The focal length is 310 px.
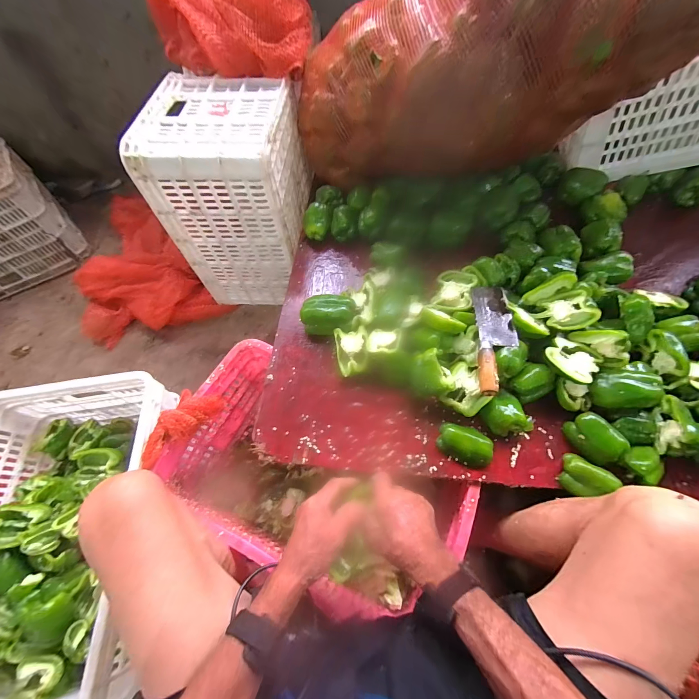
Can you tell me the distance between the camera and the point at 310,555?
36.3 cm

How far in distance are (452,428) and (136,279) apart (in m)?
1.117

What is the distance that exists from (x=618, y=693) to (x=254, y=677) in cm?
33.8

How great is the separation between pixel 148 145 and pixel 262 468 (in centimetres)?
72.5

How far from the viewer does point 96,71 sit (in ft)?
3.461

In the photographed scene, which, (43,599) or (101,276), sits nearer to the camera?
(43,599)

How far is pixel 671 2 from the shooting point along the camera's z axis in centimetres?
40.6

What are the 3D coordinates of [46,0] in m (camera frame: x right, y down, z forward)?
(-0.889, -1.023, 0.904)

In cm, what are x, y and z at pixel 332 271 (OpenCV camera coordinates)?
(-4.1, -18.3, 72.5)

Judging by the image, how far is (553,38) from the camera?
458 mm

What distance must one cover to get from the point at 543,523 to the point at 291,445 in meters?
0.400

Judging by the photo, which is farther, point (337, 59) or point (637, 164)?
point (637, 164)

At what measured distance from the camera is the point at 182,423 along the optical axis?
56.4 cm

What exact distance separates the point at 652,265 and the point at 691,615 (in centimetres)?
69.2

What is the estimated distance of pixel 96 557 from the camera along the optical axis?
1.108 feet

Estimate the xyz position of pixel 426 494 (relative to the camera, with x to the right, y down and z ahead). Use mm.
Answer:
(124, 235, 500)

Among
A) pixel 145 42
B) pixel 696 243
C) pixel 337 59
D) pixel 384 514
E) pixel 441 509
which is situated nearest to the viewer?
pixel 384 514

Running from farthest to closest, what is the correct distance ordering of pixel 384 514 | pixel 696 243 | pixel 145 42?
pixel 145 42, pixel 696 243, pixel 384 514

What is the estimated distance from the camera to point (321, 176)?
0.820 meters

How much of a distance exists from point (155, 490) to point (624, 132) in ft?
3.572

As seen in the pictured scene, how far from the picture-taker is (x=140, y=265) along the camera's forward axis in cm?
105.9

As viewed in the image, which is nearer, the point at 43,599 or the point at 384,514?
the point at 384,514

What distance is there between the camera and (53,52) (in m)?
1.013
